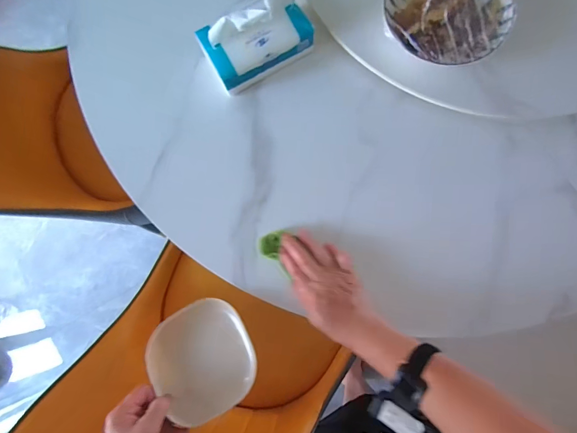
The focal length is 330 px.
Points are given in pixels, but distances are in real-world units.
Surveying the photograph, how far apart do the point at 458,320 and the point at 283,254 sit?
271mm

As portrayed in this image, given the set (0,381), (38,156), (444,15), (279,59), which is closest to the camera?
(444,15)

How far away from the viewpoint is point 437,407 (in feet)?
1.10

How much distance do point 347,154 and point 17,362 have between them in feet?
5.94

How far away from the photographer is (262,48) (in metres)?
0.48

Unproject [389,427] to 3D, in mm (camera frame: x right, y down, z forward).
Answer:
(116, 242, 375)

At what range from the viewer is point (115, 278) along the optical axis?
130.6 centimetres

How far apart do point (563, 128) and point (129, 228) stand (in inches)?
52.90

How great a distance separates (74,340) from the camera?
4.345 feet

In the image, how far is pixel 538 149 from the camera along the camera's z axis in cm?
48.2

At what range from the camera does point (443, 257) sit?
0.48 meters

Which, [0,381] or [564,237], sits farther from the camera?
[0,381]

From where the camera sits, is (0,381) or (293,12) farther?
(0,381)

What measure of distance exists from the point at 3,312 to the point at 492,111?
2.25m

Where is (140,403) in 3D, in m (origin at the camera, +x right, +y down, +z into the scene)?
(-0.190, 0.242, 0.440)

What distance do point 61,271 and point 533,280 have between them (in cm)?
158.6

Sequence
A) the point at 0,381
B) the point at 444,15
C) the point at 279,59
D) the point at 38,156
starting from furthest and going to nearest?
the point at 0,381, the point at 38,156, the point at 279,59, the point at 444,15

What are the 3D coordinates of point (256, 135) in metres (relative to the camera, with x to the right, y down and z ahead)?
(-0.050, -0.128, 0.524)

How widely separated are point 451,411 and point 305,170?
35.5 cm

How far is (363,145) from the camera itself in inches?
19.99

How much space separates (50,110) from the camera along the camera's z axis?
0.91m

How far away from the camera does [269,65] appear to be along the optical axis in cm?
51.9

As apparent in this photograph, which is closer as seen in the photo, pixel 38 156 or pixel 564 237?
pixel 564 237
